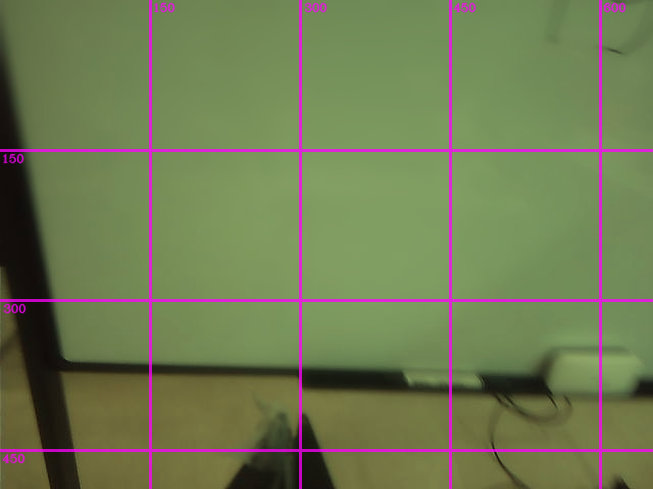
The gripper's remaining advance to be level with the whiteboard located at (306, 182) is 40.3 cm.
